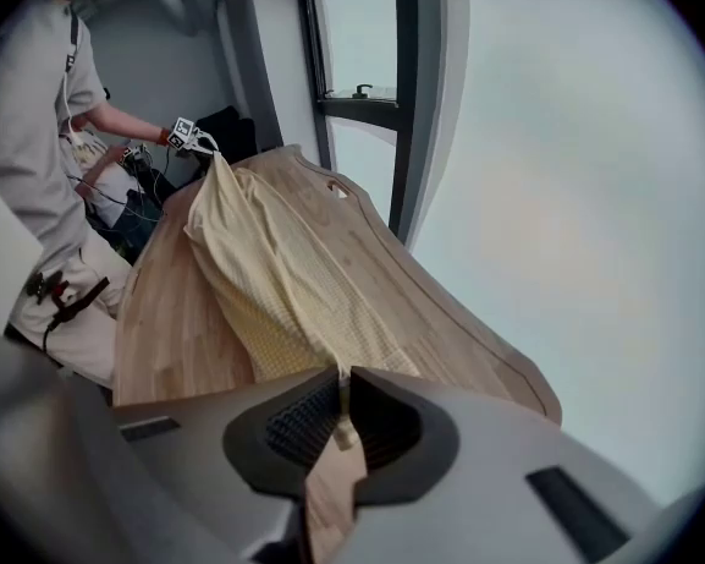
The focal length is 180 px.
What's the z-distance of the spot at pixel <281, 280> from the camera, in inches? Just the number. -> 11.6
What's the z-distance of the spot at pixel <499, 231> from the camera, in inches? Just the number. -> 18.6
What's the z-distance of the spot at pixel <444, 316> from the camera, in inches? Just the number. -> 10.4
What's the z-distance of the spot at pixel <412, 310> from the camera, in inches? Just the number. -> 10.8
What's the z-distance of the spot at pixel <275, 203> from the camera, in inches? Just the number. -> 18.4
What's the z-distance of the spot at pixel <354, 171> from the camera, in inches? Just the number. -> 42.0
